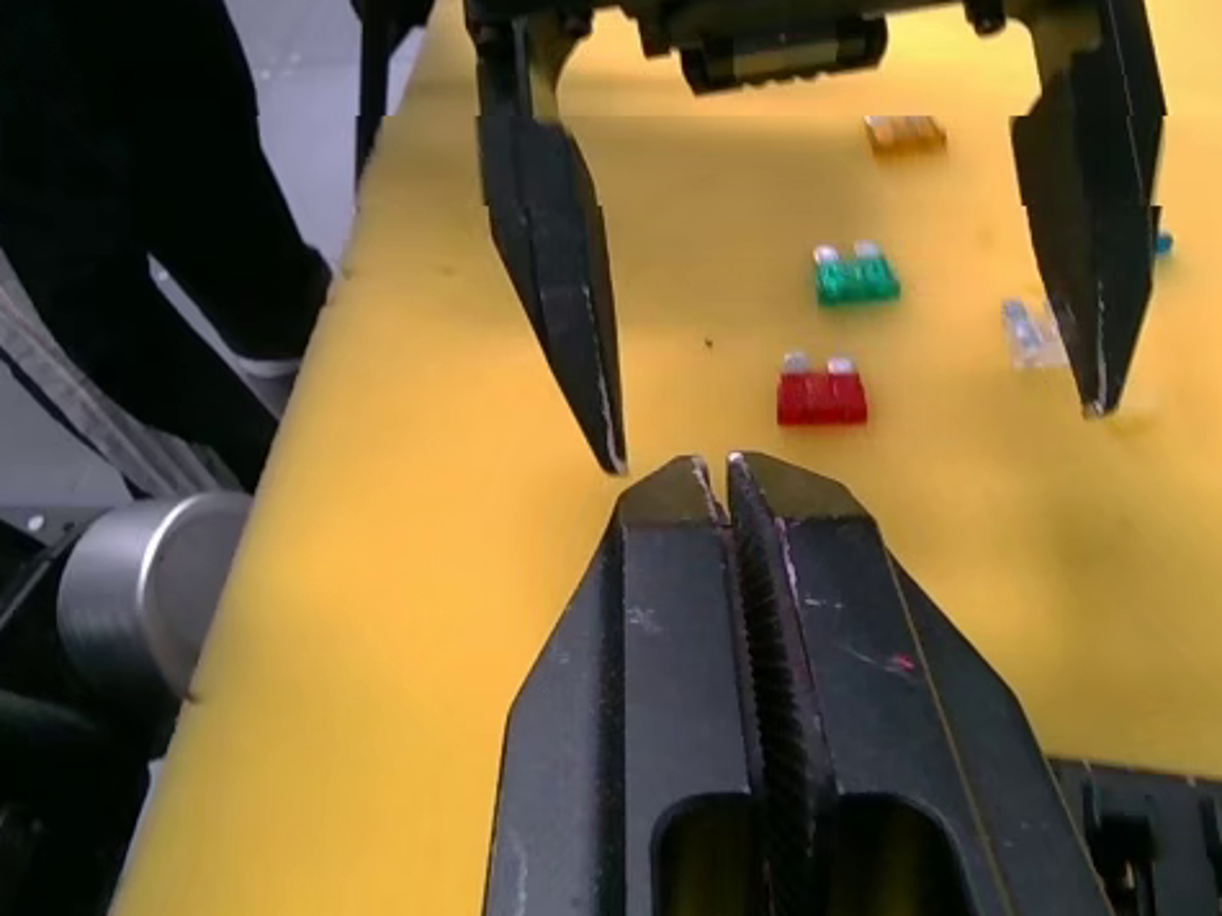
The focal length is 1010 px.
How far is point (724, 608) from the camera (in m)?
0.070
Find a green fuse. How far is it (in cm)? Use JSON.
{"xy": [855, 274], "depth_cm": 22.5}
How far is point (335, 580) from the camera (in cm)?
19.5
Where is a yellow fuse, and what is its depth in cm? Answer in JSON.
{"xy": [906, 135], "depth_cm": 25.5}
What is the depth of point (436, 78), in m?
0.296
